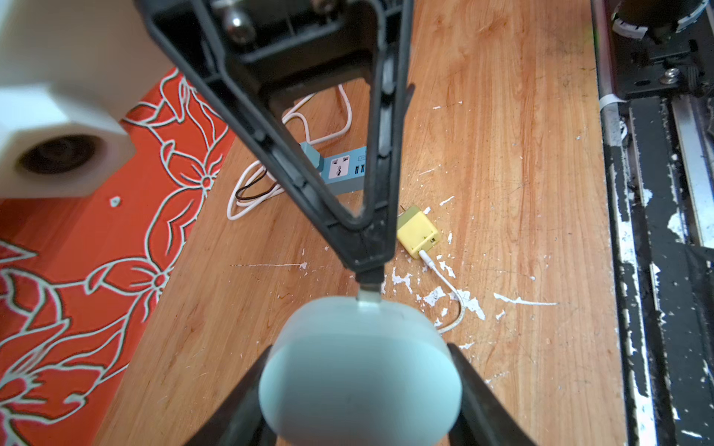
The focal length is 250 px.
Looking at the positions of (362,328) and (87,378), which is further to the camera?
(87,378)

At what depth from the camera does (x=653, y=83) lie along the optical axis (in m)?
0.247

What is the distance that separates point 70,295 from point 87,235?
10.1cm

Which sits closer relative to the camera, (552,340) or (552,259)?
(552,340)

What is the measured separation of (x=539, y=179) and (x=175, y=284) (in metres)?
0.650

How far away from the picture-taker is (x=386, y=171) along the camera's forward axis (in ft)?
0.245

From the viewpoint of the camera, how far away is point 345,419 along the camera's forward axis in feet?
0.220

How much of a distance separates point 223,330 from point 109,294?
28.1 cm

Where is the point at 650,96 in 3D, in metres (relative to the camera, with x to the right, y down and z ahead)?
(0.291, -0.112, 0.251)

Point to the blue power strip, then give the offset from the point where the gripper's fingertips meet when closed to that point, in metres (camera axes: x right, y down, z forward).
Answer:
(343,170), offset (-0.026, -0.113, 0.275)

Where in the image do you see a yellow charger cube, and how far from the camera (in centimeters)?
[417, 232], 28.2 centimeters

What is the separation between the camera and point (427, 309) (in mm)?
270

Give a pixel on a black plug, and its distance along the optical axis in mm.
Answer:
(370,279), 81 mm

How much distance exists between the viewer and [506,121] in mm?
311

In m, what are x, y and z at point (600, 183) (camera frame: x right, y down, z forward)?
(0.230, -0.029, 0.241)

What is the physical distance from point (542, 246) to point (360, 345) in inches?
9.84

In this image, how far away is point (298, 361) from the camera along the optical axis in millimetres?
67

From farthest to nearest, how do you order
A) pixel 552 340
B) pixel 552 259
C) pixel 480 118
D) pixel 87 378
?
pixel 87 378 > pixel 480 118 > pixel 552 259 > pixel 552 340

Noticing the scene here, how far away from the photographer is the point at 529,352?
21.8 cm

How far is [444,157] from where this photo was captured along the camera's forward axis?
334 millimetres
